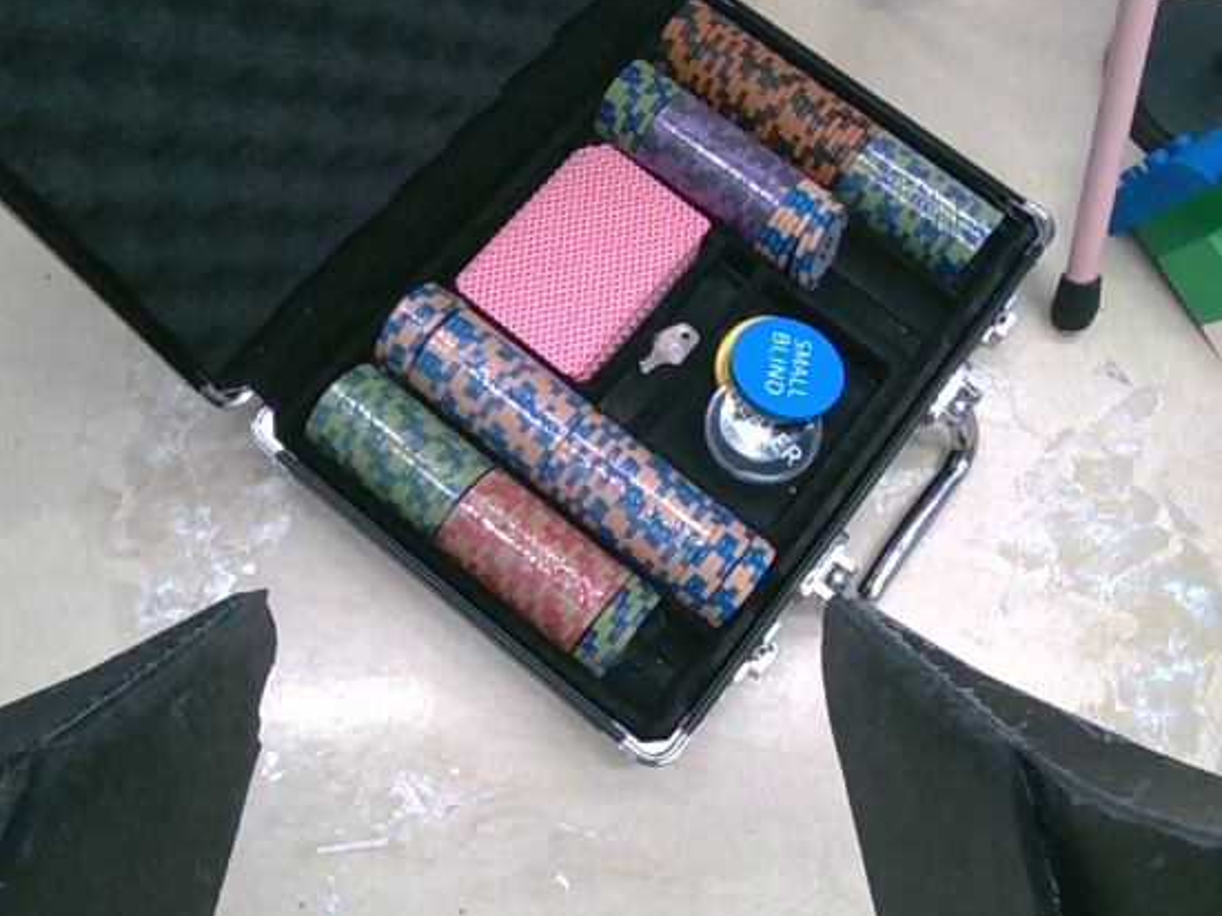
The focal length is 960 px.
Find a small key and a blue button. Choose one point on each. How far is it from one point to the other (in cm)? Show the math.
Small key: at (677, 338), depth ≈ 42.3 cm
Blue button: at (788, 367), depth ≈ 40.6 cm
Gap in the image plane ≈ 4.8 cm
Depth gap = 42.3 − 40.6 = 1.7 cm
Total distance = √(gap in the image plane² + depth gap²) = √(4.8² + 1.7²) = 5.1 cm
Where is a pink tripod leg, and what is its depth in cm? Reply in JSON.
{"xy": [1076, 296], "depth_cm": 43.0}
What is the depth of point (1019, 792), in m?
0.08
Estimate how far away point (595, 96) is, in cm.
42.1
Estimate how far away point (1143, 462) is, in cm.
43.3
